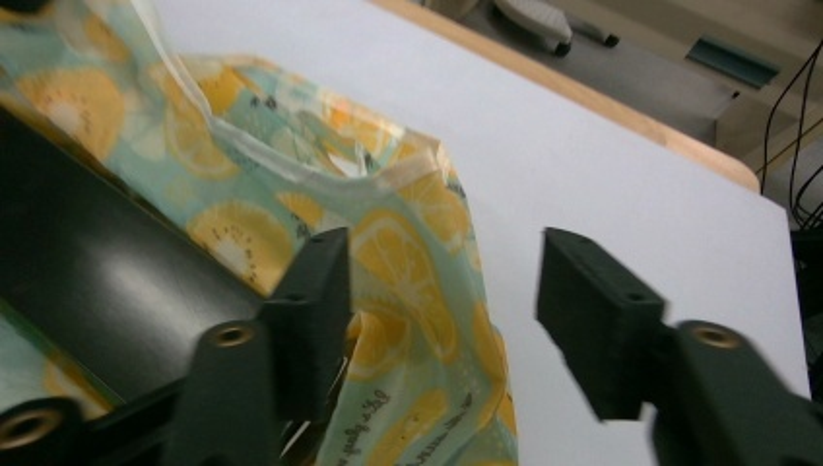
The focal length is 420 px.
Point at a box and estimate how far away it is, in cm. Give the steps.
Location: (88, 263)
Edge pixels: (37, 326), (134, 202)
Apparent size = √((134 − 37)² + (326 − 202)²) = 157 px
Physical size ≈ 5.0 cm
Distance from the camera = focal length × physical size ÷ apparent size = 420 × 5.0 ÷ 157 = 13.4 cm
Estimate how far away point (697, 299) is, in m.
0.26
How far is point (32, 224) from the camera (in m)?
0.14
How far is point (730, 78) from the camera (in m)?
1.13
